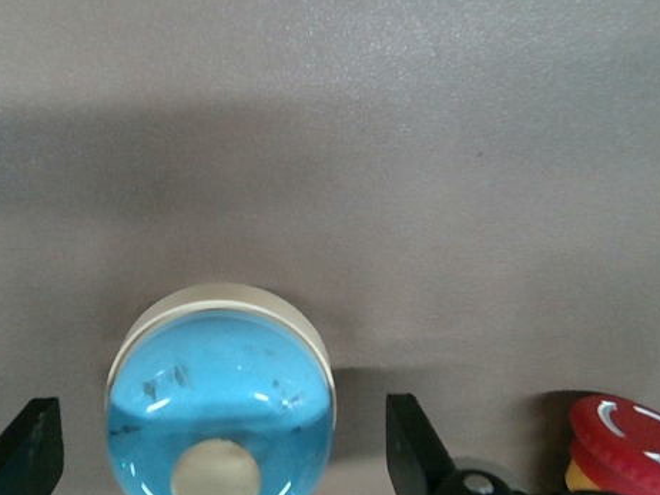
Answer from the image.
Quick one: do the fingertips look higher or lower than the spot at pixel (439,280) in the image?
lower
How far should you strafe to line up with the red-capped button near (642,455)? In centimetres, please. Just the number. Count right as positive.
10.6
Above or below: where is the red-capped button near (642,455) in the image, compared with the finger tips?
below
